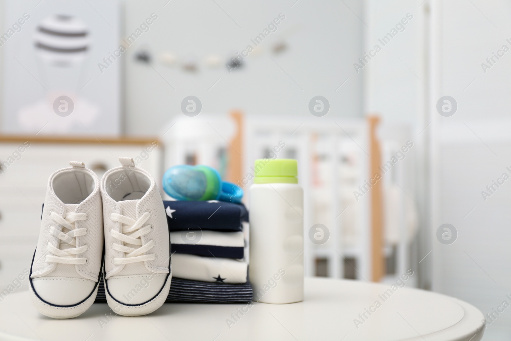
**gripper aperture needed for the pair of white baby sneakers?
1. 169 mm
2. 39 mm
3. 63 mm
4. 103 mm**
4.

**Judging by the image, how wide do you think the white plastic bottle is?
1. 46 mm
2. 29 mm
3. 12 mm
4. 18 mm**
1.

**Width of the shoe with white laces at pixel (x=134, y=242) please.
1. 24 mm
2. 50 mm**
2.

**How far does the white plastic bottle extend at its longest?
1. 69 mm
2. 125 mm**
2.

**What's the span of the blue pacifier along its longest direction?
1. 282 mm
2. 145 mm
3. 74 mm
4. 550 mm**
3.

